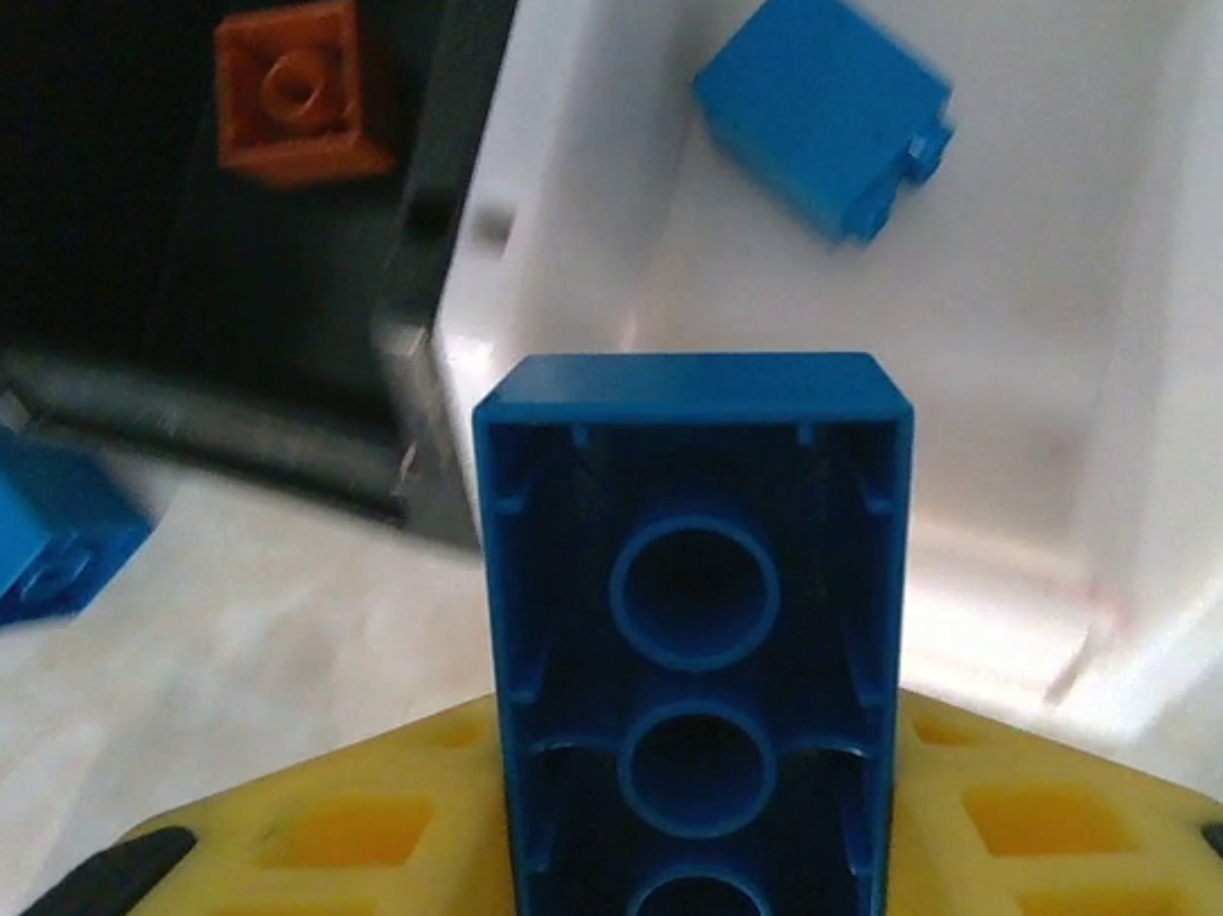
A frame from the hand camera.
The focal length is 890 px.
**Hey, how wide's the orange-brown lego at (305, 86), in cm?**
3.4

**For the long blue lego at (689, 594) and the black container at (147, 301), which is farther from the camera?**
black container

**Let me know the depth of the orange-brown lego at (305, 86). Report lengths in cm.**
19.7

